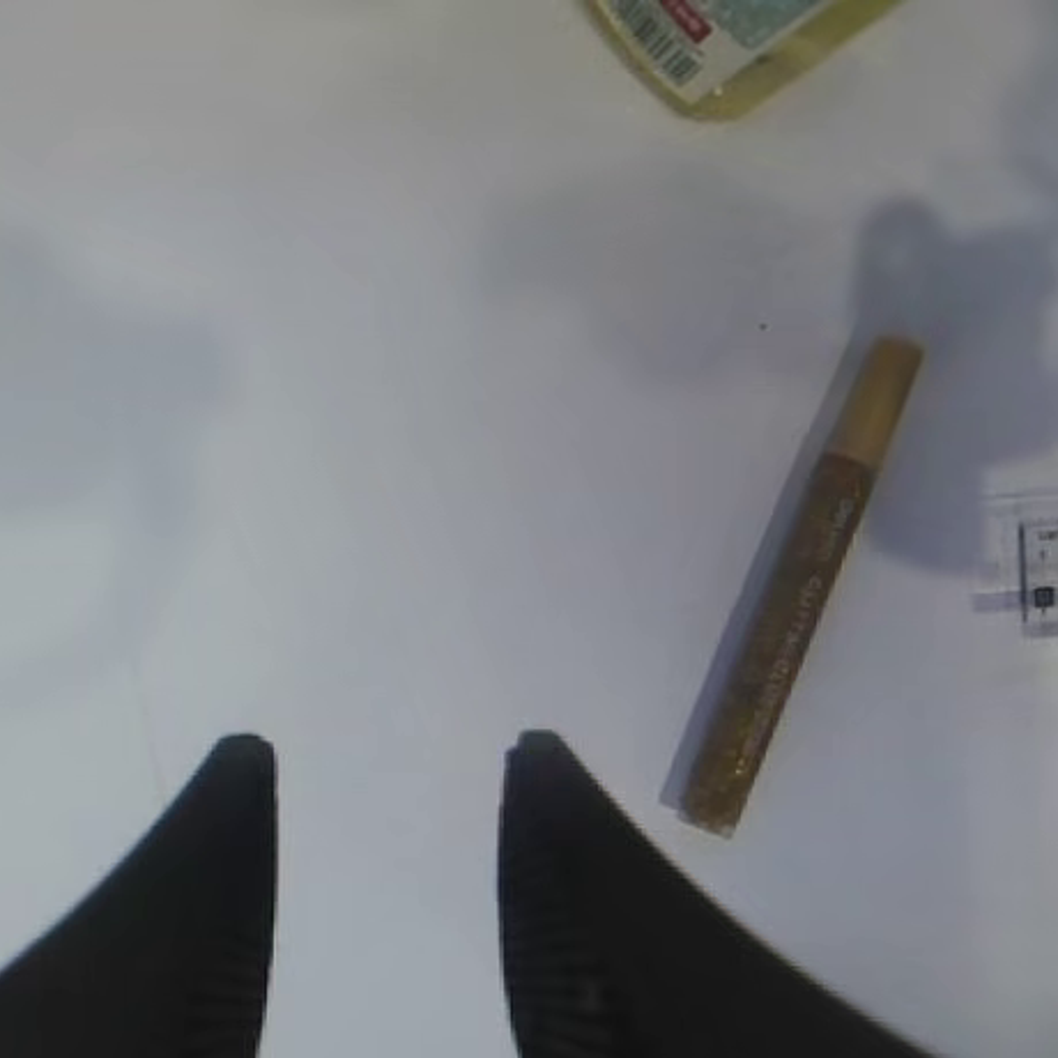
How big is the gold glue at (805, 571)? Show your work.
True size ~ 12.9 cm
Opposite edges: (701, 825), (899, 342)
Size in the image = sqrt((899 - 701)**2 + (825 - 342)**2) = 522 px
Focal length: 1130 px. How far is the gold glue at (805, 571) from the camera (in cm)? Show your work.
Distance from the camera = focal length * true size / size in the image = 1130 * 12.9 / 522 = 27.9 cm
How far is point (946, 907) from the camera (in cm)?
29.8
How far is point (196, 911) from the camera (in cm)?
8.3
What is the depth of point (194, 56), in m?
0.270
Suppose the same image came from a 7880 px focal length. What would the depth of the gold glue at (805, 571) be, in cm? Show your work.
Distance from the camera = focal length * true size / size in the image = 7880 * 12.9 / 522 = 194.7 cm
